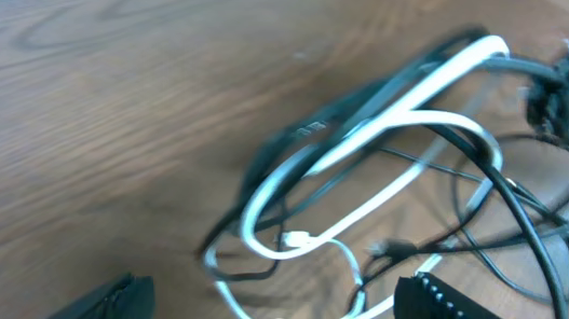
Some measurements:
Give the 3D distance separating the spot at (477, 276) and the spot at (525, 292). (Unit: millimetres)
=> 46 millimetres
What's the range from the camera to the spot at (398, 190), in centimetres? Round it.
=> 37 centimetres
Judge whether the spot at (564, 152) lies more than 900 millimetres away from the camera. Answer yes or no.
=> no
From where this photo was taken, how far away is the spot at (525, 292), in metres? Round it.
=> 0.32 metres
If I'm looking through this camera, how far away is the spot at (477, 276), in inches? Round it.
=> 13 inches
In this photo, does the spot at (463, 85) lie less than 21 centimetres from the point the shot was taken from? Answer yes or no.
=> no
